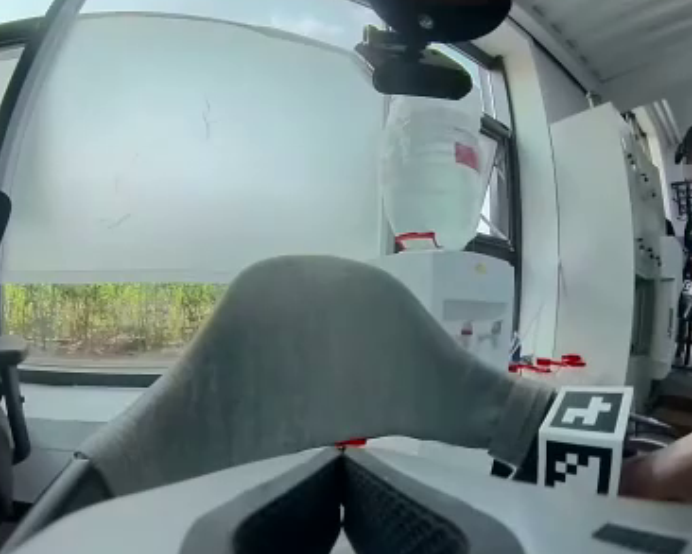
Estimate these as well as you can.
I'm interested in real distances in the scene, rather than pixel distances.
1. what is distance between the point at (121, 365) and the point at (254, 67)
Straight line: 134.6 cm.
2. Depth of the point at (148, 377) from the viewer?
Close to 82.7 cm.
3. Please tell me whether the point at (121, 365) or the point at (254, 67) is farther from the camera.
The point at (254, 67), I'd say.
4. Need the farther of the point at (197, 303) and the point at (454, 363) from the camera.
That would be the point at (197, 303).
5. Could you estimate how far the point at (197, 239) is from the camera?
Looks like 96.8 cm.
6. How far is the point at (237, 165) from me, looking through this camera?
The point at (237, 165) sits about 103.9 cm away.
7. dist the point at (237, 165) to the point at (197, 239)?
Approximately 32.8 cm.
